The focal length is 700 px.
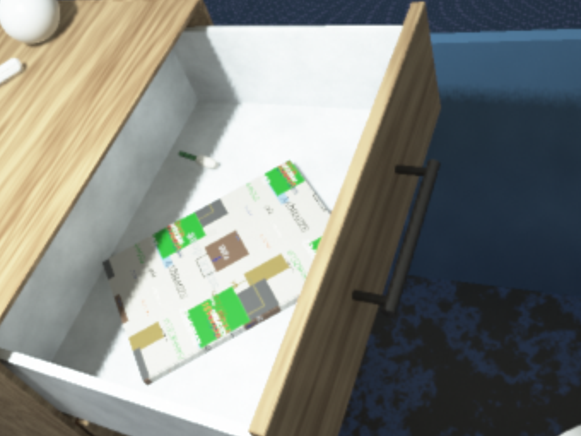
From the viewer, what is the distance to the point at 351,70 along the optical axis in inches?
28.34

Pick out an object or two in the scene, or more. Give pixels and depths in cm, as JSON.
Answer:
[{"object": "ball", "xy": [28, 12], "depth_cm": 70.9}, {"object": "book", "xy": [217, 271], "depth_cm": 66.8}]

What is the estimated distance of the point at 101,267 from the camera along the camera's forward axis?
2.353 feet

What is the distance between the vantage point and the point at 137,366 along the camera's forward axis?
2.054ft

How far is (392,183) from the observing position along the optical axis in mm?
608

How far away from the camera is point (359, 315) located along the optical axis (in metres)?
0.57
